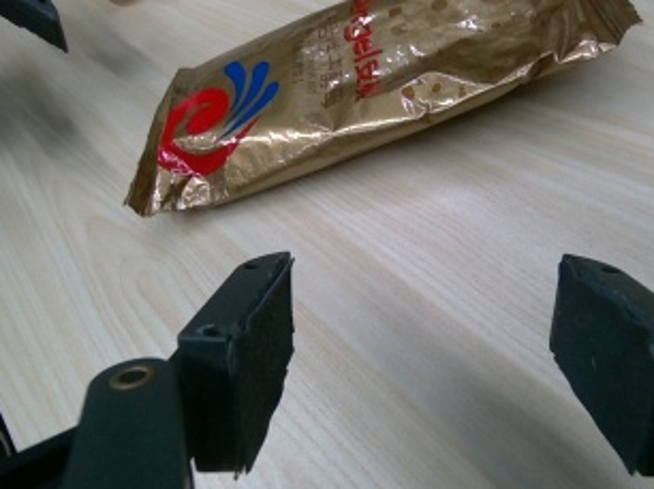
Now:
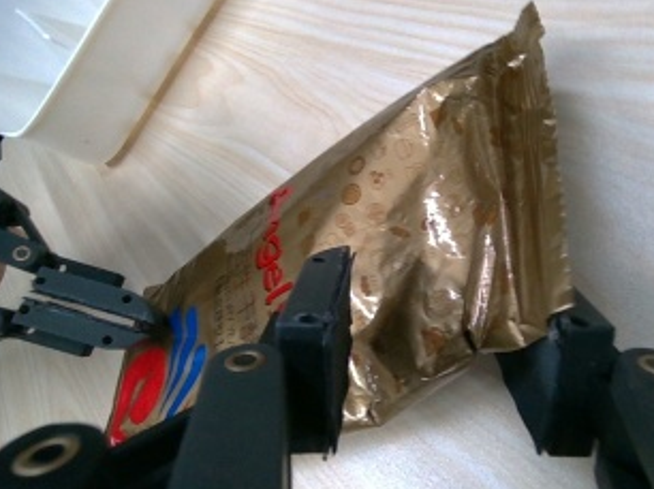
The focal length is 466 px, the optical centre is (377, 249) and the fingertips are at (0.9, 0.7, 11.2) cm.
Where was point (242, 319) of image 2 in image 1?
[324, 69]
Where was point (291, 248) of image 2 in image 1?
[382, 30]
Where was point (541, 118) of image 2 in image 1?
out of view
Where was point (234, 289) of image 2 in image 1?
[317, 51]
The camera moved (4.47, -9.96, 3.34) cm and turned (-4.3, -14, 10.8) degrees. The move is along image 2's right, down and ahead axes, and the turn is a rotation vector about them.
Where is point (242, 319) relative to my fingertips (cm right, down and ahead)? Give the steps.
Same point in image 1: (324, 69)
Lens distortion: small
Corrected for the turn = (324, 69) rotated by (4.3, 14, -10.8) degrees = (401, 32)
Disparity in y = 32 - 319 = -287 px
Pixels from centre = 32 - 249 = -217 px
Depth = (focal length · move down - pixels from centre · move ahead) / disparity = (466 · (-9.96) - (-217) · 3.34) / (-287) = (-4641.36 - (-724.78)) / (-287) = -3916.58 / (-287) = 13.6 cm
Right of the camera = (x - centre x) · depth / focal length = (242 - 377) · 13.6 / 466 = -3.9 cm
Down from the camera = (y - centre y) · depth / focal length = (319 - 249) · 13.6 / 466 = 2.0 cm
From the fingertips = (right, down, depth) - fingertips = (-3.9, 2.0, 13.6) - (0.9, 0.7, 11.2) = (-4.8, 1.3, 2.4) cm
Would closing now pinch that exact spot? no
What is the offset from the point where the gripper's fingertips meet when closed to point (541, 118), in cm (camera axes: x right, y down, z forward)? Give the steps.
Same point in image 1: out of view, so can't triangulate
Depth ≈ 8.5 cm
Right of the camera = (x - centre x) · depth / focal length = (541 - 377) · 8.5 / 466 = 3.0 cm
Down from the camera = (y - centre y) · depth / focal length = (118 - 249) · 8.5 / 466 = -2.4 cm
From the fingertips = (right, down, depth) - fingertips = (3.0, -2.4, 8.5) - (0.9, 0.7, 11.2) = (2.1, -3.1, -2.7) cm
Would closing now pinch that exact spot? no
